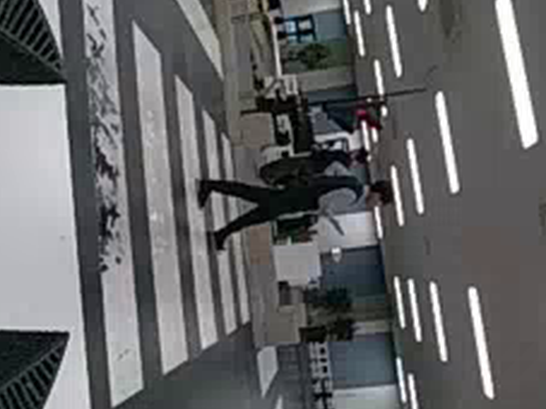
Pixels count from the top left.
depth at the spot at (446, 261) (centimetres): 746
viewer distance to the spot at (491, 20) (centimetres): 463
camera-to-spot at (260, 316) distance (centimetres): 672
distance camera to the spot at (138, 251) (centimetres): 292
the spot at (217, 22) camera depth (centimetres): 679
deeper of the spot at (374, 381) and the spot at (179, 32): spot at (374, 381)
